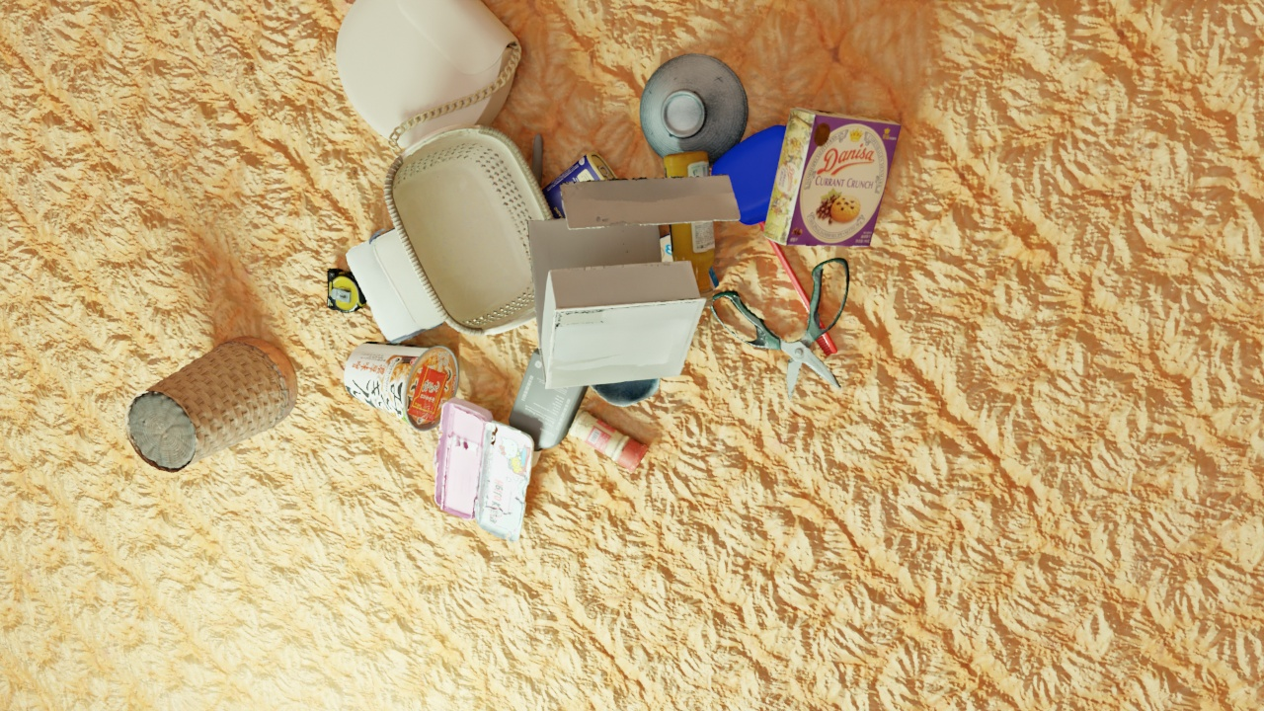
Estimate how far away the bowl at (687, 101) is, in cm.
108.9
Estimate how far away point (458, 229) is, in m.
1.060
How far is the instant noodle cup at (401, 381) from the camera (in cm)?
128.7
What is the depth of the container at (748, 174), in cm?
107.7
